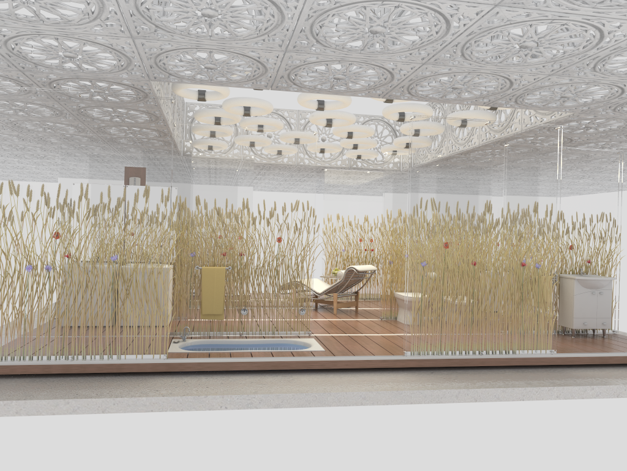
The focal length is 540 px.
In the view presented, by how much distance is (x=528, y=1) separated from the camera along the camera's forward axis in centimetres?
344

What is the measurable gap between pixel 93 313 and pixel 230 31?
2995 millimetres

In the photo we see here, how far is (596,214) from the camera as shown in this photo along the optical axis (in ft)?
25.2

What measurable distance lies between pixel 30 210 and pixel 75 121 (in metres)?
0.95

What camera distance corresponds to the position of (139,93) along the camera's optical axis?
237 inches

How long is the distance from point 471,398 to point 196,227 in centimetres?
370

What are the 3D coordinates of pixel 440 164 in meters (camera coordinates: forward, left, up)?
(5.92, -1.38, 0.77)

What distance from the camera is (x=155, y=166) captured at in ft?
17.6

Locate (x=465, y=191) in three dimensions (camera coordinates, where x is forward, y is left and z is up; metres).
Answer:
(5.97, -1.67, 0.48)

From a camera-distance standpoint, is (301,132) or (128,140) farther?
(301,132)

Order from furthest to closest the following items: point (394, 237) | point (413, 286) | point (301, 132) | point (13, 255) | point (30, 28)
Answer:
point (394, 237) → point (301, 132) → point (413, 286) → point (13, 255) → point (30, 28)

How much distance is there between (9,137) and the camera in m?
5.13

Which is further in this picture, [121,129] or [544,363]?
[544,363]

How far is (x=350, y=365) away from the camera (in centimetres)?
576

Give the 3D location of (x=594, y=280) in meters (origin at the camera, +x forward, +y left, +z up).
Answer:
(7.23, -3.75, -0.60)

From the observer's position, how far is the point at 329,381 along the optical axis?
5385mm

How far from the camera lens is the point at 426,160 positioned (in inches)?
232

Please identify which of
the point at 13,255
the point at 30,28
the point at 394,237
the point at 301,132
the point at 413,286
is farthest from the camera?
the point at 394,237

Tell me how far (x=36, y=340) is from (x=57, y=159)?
1.73m

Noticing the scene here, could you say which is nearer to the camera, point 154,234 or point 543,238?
point 154,234

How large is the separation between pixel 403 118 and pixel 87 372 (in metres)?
5.35

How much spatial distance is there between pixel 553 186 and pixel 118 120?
474 cm

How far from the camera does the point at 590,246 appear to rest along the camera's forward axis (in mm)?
7654
